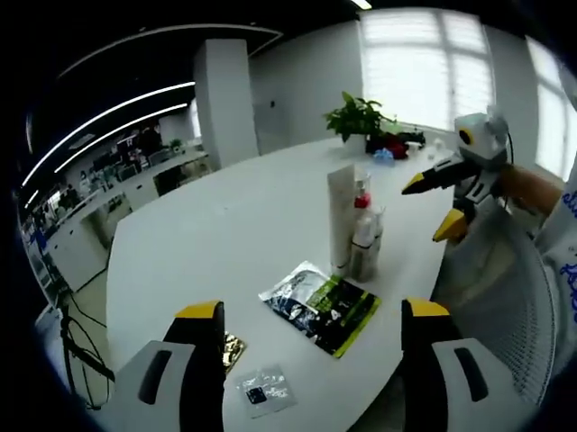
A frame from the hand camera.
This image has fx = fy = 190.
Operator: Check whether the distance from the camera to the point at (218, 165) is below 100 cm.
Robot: no
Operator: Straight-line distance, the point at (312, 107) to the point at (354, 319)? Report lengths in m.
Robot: 2.820 m
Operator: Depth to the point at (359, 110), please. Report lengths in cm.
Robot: 92.5 cm
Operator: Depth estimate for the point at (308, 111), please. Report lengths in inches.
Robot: 97.6 in
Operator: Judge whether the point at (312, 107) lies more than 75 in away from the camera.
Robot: yes
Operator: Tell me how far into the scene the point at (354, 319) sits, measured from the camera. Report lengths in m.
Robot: 0.247 m
